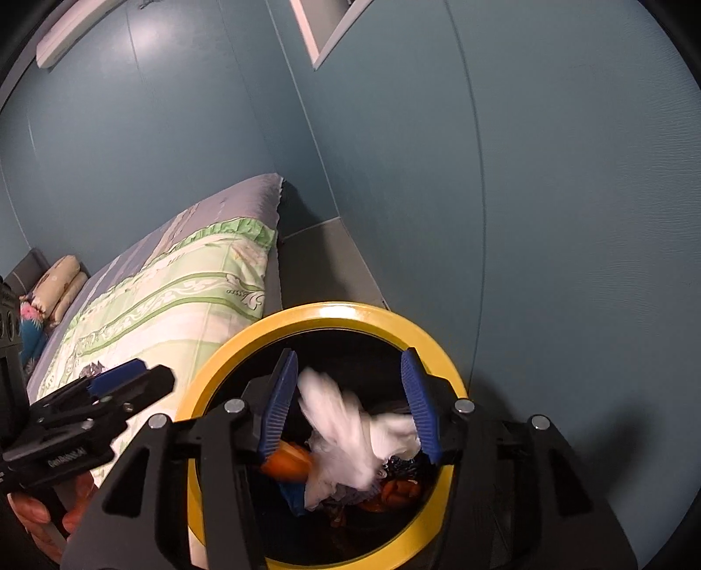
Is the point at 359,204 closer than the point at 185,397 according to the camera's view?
No

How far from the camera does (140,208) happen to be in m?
1.34

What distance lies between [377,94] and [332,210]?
1408 millimetres

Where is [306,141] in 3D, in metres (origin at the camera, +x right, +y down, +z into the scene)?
(-0.251, -0.838, 1.406)

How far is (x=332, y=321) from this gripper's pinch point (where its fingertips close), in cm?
14.1

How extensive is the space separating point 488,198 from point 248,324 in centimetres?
40.1

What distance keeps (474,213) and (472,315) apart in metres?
0.14

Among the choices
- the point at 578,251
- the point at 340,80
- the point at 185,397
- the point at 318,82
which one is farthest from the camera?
the point at 318,82

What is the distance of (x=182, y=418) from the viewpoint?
20.7cm

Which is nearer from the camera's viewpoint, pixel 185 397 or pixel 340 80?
pixel 185 397

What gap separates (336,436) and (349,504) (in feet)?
0.47

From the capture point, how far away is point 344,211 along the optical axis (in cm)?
134.0

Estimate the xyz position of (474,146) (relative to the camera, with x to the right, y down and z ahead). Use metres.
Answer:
(0.100, -0.112, 0.179)

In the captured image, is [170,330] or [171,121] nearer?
[170,330]

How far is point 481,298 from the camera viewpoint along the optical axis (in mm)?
272

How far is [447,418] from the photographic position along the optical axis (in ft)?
0.25

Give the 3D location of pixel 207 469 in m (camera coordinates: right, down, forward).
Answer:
(-0.036, 0.046, 0.048)

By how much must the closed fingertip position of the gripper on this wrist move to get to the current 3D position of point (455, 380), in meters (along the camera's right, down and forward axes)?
(0.077, 0.033, 0.049)

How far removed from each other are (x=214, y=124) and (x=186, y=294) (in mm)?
1309

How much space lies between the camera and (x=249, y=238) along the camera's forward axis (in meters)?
0.69

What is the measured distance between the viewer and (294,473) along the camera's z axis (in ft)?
0.84

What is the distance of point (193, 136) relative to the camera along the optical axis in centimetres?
120.5

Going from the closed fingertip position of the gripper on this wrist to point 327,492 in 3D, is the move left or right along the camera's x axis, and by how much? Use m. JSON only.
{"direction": "left", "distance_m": 0.026}

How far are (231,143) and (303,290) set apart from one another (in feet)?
3.19

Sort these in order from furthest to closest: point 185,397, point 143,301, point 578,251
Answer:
1. point 143,301
2. point 185,397
3. point 578,251

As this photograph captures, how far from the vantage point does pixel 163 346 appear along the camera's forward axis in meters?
0.33

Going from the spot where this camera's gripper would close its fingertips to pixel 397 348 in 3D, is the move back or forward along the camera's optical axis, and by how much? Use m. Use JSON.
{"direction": "forward", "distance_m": 0.110}
